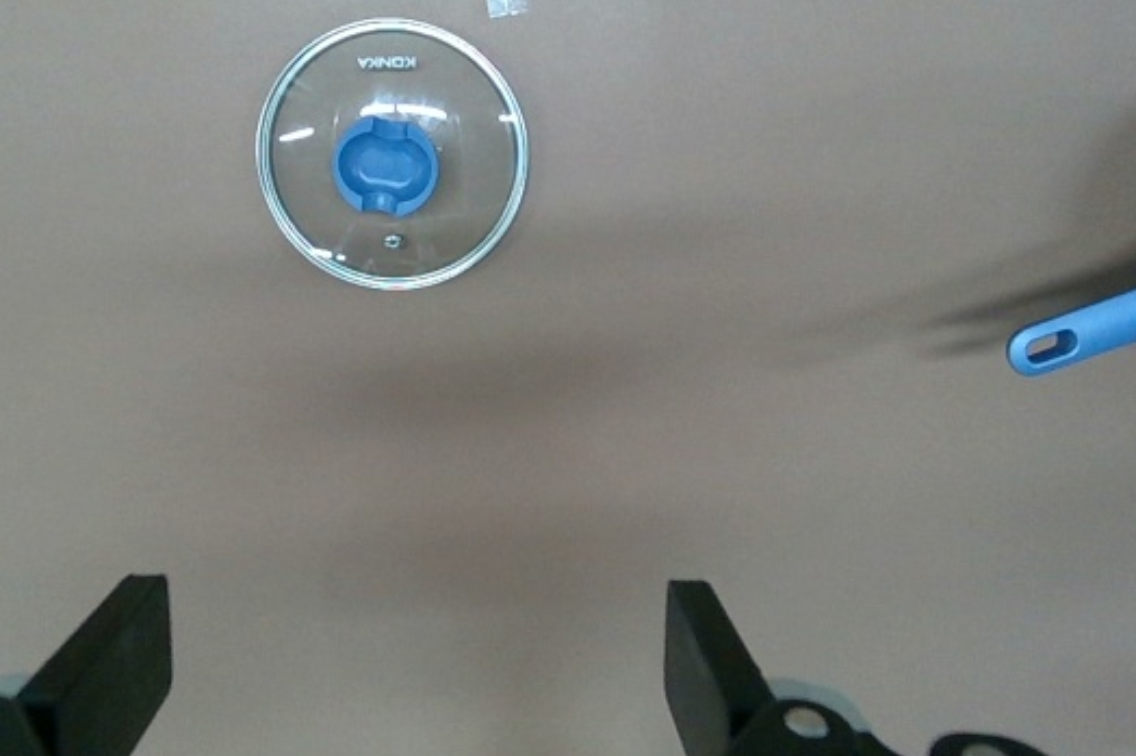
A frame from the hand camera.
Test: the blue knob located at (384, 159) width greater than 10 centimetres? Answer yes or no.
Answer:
no
